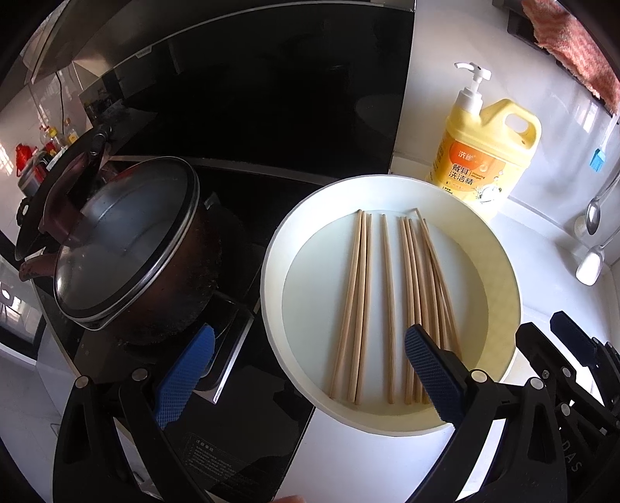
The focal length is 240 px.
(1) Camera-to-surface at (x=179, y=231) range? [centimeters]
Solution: about 14.8 centimeters
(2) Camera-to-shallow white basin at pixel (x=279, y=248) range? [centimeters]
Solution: about 24.3 centimeters
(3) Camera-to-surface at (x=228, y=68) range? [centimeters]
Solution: about 25.2 centimeters
